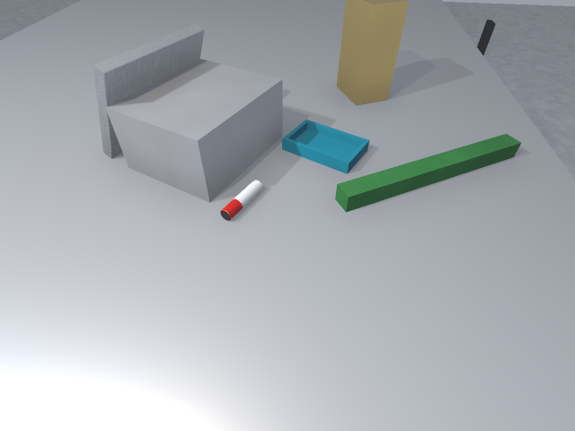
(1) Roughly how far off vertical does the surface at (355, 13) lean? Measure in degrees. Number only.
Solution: 0
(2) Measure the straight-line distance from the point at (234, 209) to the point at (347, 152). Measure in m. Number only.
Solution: 0.13
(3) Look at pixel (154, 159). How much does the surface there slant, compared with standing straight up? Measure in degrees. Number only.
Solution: 0
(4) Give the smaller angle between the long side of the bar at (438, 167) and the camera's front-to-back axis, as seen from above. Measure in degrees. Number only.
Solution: 65
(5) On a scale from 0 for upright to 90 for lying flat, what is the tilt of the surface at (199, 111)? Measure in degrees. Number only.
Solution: 90
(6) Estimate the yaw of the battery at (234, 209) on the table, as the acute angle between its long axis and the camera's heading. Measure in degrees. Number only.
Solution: 32
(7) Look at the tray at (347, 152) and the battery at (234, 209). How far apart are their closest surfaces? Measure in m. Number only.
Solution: 0.06
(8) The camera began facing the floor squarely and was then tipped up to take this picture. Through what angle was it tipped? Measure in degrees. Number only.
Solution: 45
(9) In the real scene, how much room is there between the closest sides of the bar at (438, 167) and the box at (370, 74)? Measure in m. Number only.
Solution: 0.13
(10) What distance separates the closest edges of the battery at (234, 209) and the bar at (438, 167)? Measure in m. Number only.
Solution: 0.06
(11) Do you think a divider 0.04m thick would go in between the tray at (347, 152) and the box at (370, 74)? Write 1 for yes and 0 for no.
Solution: 1
